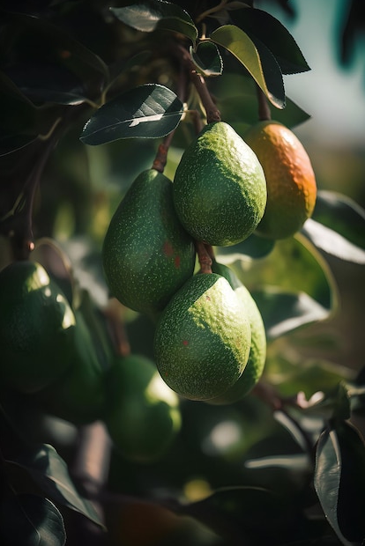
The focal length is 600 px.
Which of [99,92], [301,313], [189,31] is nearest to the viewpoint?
[189,31]

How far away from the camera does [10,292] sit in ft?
2.43

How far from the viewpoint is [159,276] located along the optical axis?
646mm

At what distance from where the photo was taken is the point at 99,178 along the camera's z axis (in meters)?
1.07

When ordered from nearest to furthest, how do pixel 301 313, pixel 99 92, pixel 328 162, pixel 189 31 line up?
pixel 189 31, pixel 99 92, pixel 301 313, pixel 328 162

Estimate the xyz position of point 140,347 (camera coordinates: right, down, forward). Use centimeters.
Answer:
(-8, 13, 107)

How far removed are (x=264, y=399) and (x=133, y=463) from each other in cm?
27

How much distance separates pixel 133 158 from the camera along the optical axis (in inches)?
40.1

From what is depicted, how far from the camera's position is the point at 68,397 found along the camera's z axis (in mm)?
857

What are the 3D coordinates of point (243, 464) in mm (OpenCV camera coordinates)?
(103, 321, 1002)

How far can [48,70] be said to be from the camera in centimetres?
79

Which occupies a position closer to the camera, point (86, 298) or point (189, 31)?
point (189, 31)

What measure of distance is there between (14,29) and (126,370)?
503 millimetres

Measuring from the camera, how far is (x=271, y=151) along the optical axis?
722 millimetres

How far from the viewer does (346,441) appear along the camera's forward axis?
0.79 metres

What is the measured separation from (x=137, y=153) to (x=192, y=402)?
17.2 inches

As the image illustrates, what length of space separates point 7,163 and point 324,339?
2.38ft

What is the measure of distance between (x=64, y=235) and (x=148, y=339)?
238 millimetres

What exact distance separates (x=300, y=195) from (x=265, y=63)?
0.54ft

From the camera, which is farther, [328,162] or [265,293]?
[328,162]

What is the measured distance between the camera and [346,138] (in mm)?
2439

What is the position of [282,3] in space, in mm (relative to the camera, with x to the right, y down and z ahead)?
(145, -390, 864)
